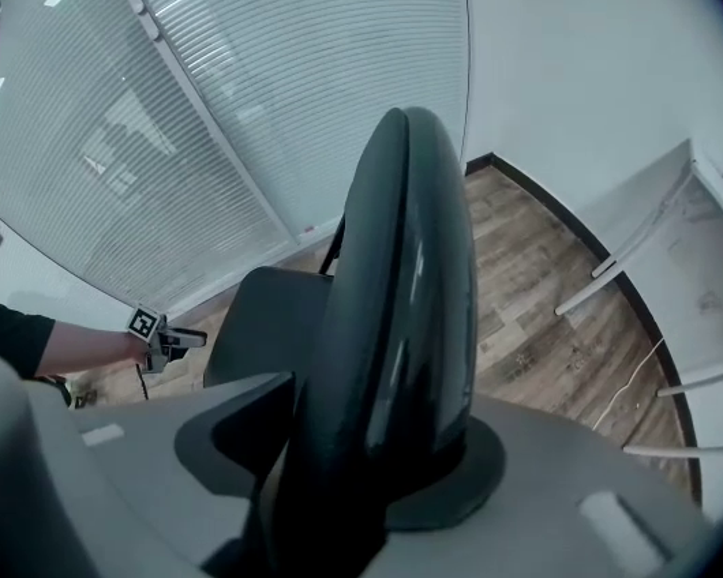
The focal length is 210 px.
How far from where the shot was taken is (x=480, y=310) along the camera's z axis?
887 millimetres

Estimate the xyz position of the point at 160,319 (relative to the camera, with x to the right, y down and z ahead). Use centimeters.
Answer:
(-45.8, 8.0, 34.7)

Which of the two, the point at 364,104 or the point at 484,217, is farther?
the point at 484,217

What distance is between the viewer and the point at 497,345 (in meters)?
0.81

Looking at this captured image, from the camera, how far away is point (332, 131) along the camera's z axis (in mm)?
698

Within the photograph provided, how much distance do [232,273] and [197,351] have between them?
1.689 ft

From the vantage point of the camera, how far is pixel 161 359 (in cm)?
35.1

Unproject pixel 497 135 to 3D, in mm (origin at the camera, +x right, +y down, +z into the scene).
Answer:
(927, -989, 1039)

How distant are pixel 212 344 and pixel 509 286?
1.59 metres

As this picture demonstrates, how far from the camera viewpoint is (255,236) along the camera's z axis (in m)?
0.96

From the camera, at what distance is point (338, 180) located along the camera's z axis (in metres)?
0.91

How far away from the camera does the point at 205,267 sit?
3.140 feet

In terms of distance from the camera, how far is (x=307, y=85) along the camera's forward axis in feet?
1.68

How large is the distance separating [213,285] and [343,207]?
90.9 cm

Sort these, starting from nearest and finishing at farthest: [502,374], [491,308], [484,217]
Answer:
1. [502,374]
2. [491,308]
3. [484,217]

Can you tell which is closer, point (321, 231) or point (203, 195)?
point (203, 195)

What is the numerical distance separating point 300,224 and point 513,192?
1.36 m
